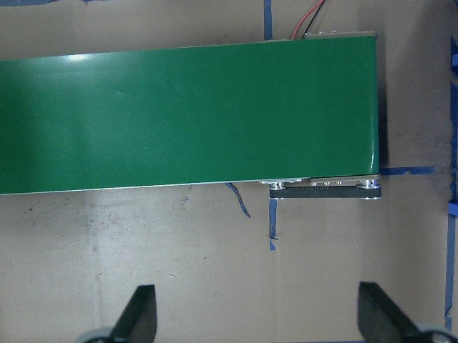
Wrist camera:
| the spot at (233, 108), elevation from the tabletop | 0.072 meters. |
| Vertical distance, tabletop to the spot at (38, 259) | 0.000 meters. |
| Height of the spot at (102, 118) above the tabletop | 0.073 meters. |
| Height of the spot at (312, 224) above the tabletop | 0.000 meters. |
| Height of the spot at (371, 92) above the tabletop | 0.071 meters. |
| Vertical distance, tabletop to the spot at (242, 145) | 0.073 meters. |
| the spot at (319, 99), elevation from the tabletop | 0.072 meters. |
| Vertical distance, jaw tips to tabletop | 0.289 meters. |
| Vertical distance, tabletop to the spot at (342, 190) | 0.072 meters. |
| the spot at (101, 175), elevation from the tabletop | 0.075 meters. |
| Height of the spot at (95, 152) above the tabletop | 0.074 meters. |
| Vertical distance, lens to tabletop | 0.443 meters. |
